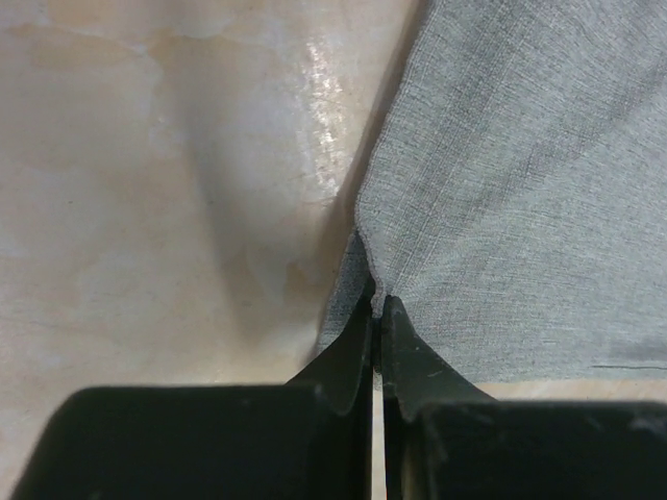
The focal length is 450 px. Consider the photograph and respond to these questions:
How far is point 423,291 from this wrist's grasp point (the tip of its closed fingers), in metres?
0.02

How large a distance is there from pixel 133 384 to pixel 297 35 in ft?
0.34

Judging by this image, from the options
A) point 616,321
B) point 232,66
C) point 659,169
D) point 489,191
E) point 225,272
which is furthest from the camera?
point 616,321

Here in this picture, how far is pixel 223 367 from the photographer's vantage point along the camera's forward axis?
0.14 metres

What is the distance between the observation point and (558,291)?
0.19 m

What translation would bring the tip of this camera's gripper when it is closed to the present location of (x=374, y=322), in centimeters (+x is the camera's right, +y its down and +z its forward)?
(-0.5, 0.0, -2.8)

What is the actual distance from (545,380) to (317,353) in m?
0.14

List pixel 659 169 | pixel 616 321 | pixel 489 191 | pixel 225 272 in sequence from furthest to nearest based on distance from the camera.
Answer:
1. pixel 616 321
2. pixel 659 169
3. pixel 489 191
4. pixel 225 272

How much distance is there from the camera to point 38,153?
98 mm

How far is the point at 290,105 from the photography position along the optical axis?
0.375 feet

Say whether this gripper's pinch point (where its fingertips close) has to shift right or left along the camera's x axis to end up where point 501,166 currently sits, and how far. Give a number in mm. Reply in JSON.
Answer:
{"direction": "right", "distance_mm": 42}

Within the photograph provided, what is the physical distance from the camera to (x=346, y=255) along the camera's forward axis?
14.1 centimetres

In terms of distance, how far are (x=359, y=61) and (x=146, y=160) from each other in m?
0.06

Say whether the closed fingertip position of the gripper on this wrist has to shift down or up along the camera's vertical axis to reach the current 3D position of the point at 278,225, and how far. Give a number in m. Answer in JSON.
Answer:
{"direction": "up", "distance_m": 0.026}

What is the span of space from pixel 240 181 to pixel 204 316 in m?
0.04

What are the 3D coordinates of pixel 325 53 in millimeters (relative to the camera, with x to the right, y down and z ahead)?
(-2, -49, 112)

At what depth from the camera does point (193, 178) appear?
11.3 centimetres

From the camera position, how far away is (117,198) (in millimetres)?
108

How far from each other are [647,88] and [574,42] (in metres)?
0.05

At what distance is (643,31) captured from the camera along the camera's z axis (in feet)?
0.49

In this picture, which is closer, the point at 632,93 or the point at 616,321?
the point at 632,93

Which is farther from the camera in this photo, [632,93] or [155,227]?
[632,93]

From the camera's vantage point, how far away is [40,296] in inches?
4.37

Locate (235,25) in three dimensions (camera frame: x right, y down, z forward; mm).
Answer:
(-21, -50, 102)

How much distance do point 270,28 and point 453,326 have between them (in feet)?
0.40

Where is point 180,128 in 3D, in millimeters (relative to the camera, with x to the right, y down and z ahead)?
(-35, -28, 107)

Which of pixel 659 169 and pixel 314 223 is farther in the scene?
pixel 659 169
